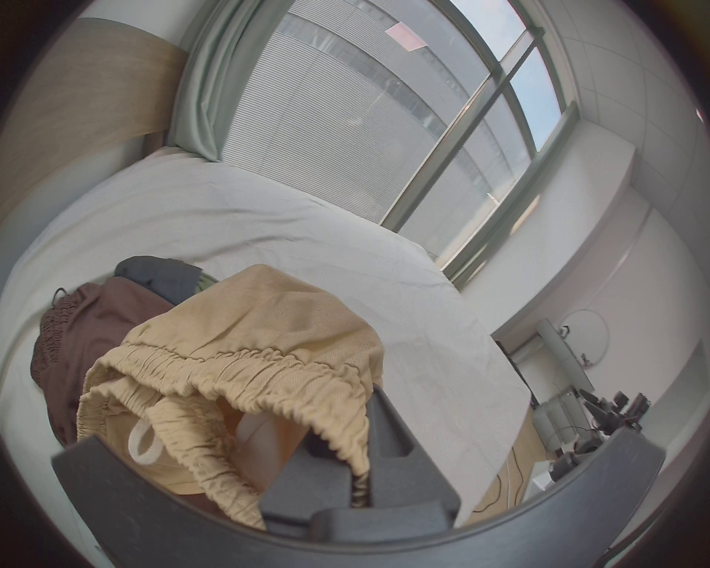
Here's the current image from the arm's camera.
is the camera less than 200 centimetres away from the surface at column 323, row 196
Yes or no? Yes.
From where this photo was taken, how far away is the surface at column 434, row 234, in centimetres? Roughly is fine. 174
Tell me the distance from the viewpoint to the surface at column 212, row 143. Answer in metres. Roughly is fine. 0.65
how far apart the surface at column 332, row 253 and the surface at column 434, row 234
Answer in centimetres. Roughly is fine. 142
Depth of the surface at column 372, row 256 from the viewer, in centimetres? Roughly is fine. 86
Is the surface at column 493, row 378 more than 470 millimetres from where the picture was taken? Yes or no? Yes.
